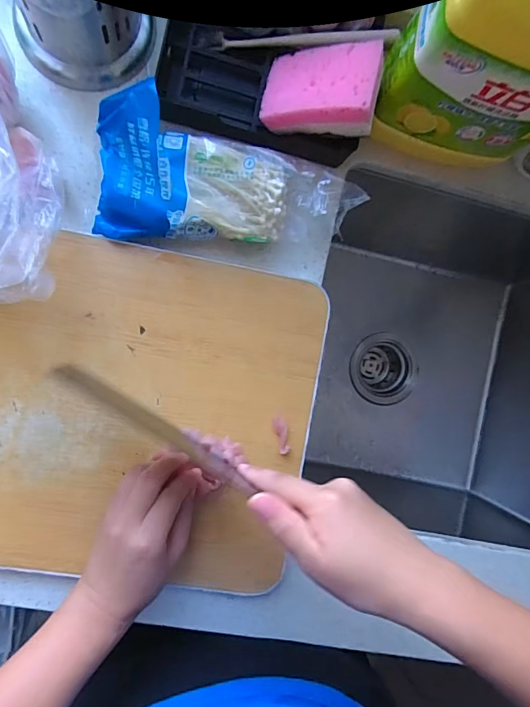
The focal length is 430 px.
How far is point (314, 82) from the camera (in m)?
0.352
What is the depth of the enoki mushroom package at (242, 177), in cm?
37.1
